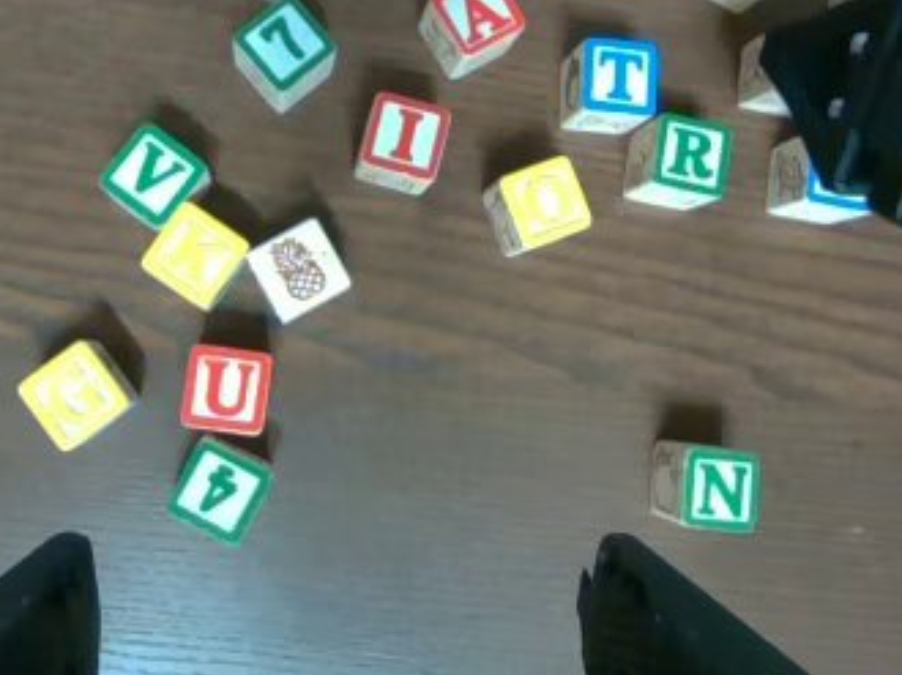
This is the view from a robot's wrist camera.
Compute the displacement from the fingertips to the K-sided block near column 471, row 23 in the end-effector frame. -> 5.4 cm to the right, 0.6 cm up, 28.7 cm forward
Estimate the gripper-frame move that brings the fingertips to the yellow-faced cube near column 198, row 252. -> 5.1 cm to the left, 6.8 cm down, 23.0 cm forward
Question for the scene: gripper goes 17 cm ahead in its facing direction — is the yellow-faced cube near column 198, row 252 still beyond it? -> Yes
